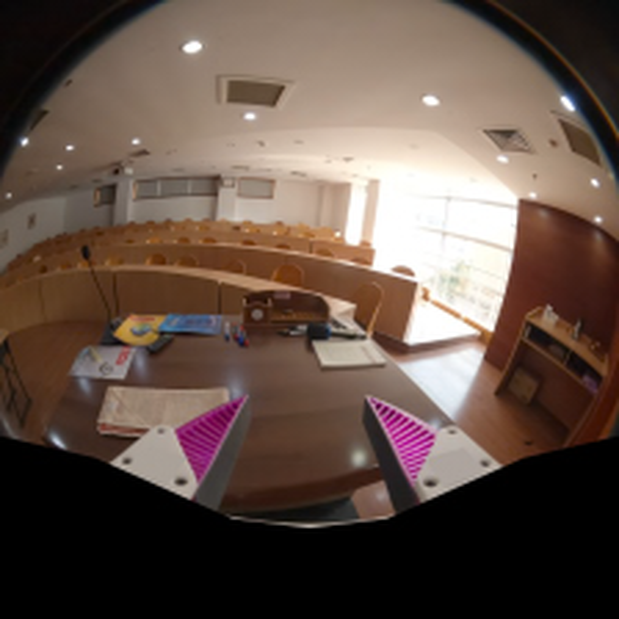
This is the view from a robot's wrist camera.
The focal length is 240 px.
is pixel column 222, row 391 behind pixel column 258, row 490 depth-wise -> yes
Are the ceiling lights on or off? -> The round ceiling lights are on.
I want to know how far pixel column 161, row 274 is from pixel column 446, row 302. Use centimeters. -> The distance from pixel column 161, row 274 to pixel column 446, row 302 is 515.5 cm.
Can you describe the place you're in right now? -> I'm at a dark wooden desk facing a lecture hall with curved rows of light wooden seating. Papers, magazines, pens and a small wooden organizer are spread over the desk. Bright daylight comes through large windows on the right, and round lights are on in the ceiling.
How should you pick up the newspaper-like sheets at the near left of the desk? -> Gently, by an edge, without creasing them.
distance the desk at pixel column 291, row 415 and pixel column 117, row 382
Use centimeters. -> Measured in 3D, the distance from the desk at pixel column 291, row 415 to pixel column 117, row 382 is 55.7 cm.
